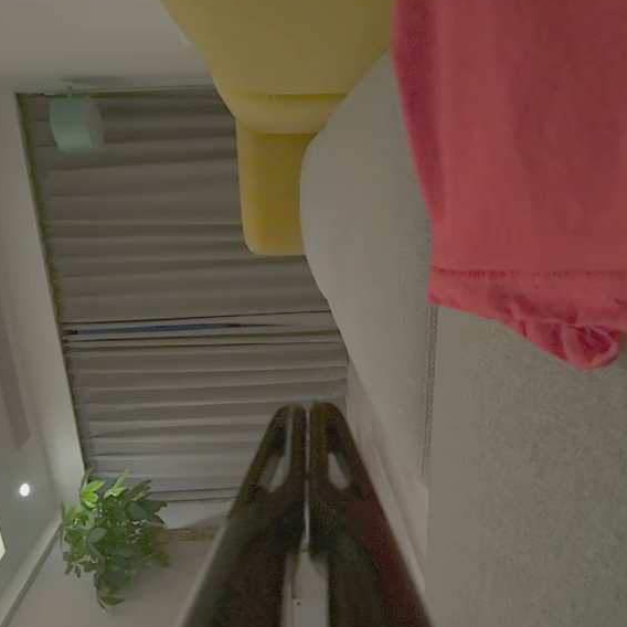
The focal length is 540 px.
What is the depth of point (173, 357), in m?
3.91
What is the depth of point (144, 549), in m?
3.51
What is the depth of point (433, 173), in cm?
20.5
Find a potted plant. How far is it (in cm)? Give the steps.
Position in the image: (112, 539)
Edge pixels: (66, 567), (153, 498)
Apparent size = √((153 - 66)² + (567 - 498)²) = 111 px
True size ≈ 69.0 cm
Distance = focal length · true size / apparent size = 540 · 69.0 / 111 = 335.7 cm
